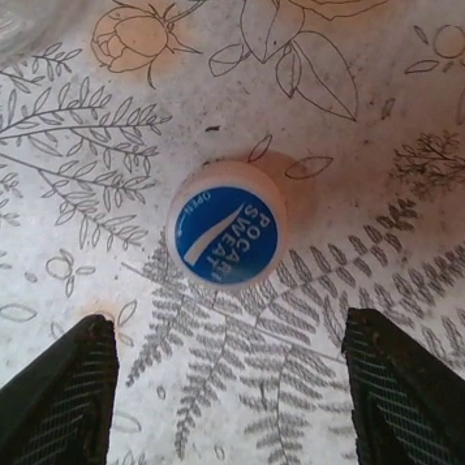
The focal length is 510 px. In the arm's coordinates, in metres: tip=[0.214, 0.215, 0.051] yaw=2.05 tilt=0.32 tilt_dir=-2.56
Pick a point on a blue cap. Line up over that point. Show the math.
Blue cap: pixel (225, 228)
Going straight down, the gripper lands at: (234, 285)
Error right in the picture ≈ -0.002 m
Error up in the picture ≈ 0.014 m
Picture right, in the arm's axes = (cos(yaw), sin(yaw)) = (cos(2.05), sin(2.05)) = (-0.461, 0.887)
Picture up, in the arm's axes = (-sin(yaw), cos(yaw)) = (-0.887, -0.461)
Move = error right · picture right + error up · picture up = -0.002 · (-0.461, 0.887) + 0.014 · (-0.887, -0.461) = (-0.011, -0.008) m
New position = tip + move = (0.214, 0.215) + (-0.011, -0.008) = (0.203, 0.207) m
Distance to move = √((-0.011)² + (-0.008)²) = 0.014 m
Lined up before moving (within 0.02 m)? 0.014 < 0.02, so yes
